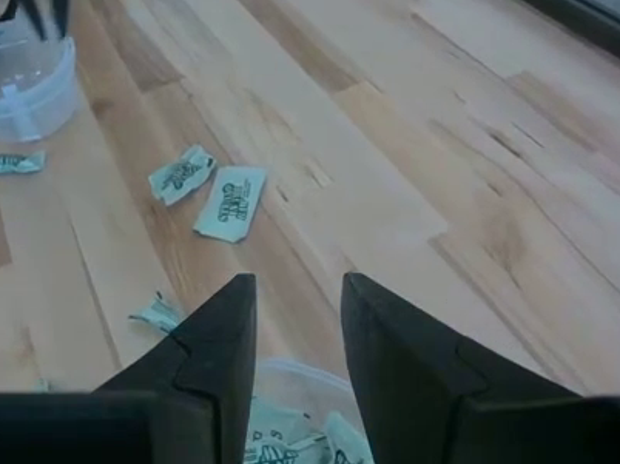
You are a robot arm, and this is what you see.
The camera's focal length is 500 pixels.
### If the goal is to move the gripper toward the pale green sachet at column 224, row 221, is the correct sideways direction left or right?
Left

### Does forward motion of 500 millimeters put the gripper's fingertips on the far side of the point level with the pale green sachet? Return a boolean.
True

